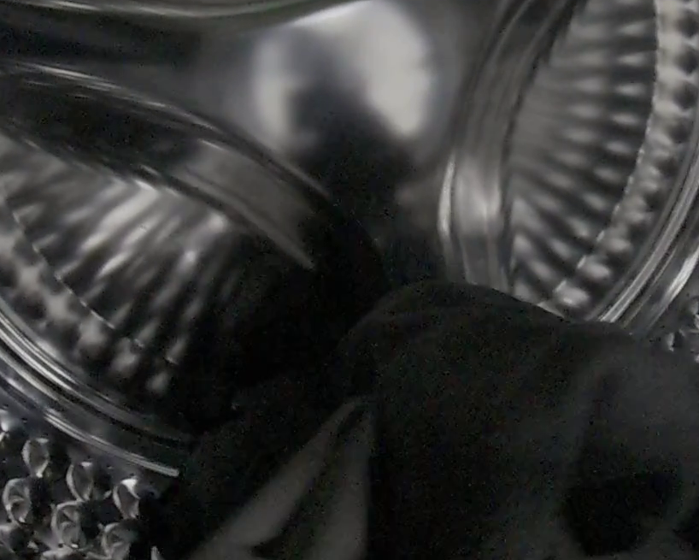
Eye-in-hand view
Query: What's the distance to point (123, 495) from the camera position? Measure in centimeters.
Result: 24.3
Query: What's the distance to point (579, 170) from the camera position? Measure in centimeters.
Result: 23.0
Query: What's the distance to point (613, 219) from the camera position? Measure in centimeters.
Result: 24.8
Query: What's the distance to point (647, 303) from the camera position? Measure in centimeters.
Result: 26.4
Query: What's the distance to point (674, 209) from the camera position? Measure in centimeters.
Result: 24.4
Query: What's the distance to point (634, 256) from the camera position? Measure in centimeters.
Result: 25.9
